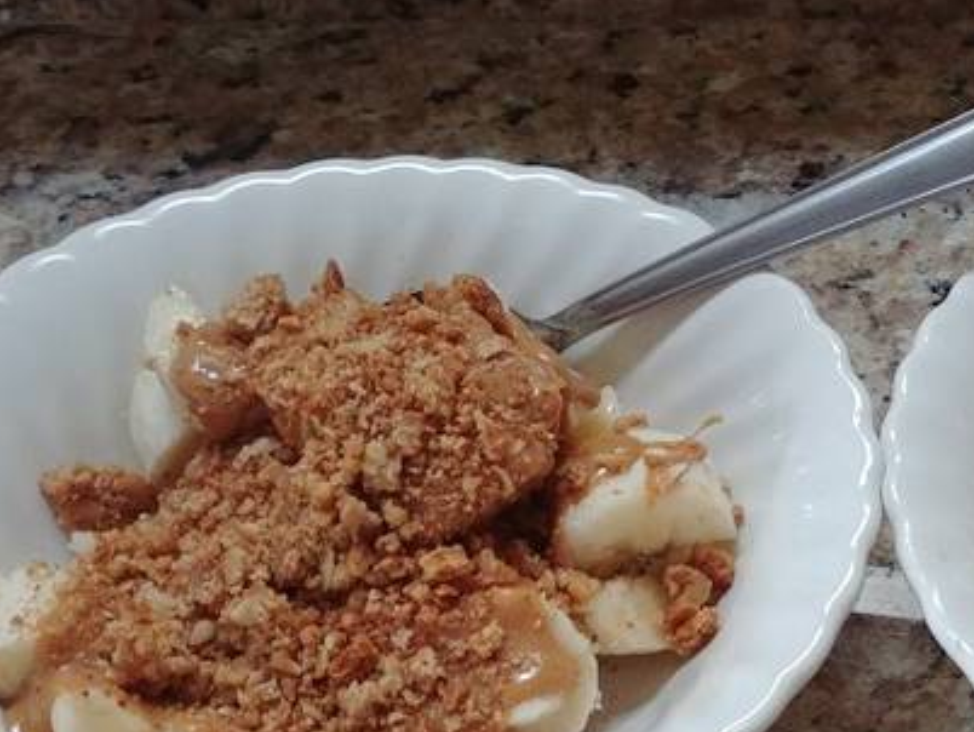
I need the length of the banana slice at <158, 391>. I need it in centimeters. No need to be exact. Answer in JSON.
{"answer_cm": 3}
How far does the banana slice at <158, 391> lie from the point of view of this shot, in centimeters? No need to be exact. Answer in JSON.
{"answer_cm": 44}
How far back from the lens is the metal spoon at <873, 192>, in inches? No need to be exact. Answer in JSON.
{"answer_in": 18}
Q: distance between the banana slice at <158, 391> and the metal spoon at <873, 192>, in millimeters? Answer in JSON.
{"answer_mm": 126}
